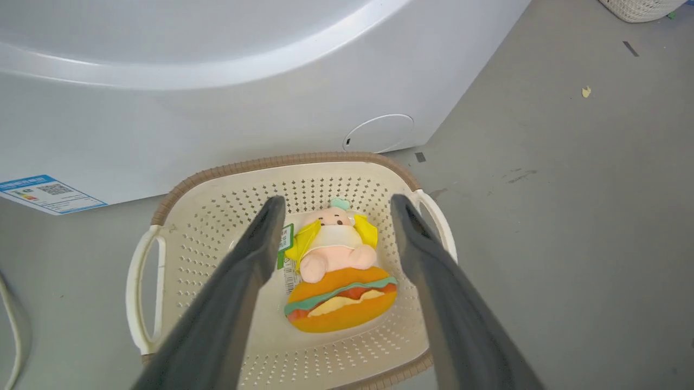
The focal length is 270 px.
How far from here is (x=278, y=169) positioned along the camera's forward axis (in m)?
0.318

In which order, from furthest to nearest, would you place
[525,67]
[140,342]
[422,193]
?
1. [525,67]
2. [422,193]
3. [140,342]

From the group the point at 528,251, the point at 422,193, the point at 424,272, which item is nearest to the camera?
the point at 424,272

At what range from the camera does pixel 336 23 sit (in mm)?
232

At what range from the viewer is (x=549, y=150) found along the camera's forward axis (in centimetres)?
55.0

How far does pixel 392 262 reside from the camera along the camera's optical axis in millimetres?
367

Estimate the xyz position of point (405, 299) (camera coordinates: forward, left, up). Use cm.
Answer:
(34.2, -8.1, -14.6)

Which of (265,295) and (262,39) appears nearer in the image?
(262,39)

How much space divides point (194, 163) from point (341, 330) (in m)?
0.298

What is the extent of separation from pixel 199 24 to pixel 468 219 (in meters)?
0.470

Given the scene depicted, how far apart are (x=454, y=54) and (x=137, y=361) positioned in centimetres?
56.2

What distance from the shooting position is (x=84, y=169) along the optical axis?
0.984 ft

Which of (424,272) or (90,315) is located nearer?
(424,272)

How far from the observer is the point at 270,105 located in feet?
0.940

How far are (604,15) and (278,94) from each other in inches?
44.06

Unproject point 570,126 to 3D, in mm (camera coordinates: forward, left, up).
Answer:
(581, -521, 141)

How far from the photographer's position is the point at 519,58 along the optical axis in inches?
25.61

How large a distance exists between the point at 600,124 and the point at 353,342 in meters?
0.735

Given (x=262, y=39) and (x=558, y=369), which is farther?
(x=558, y=369)

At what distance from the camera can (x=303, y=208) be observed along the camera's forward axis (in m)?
0.418

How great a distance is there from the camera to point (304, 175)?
0.342 m

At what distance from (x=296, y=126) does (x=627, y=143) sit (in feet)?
2.485

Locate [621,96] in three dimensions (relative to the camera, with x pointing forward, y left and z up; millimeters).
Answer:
(636, -719, 236)
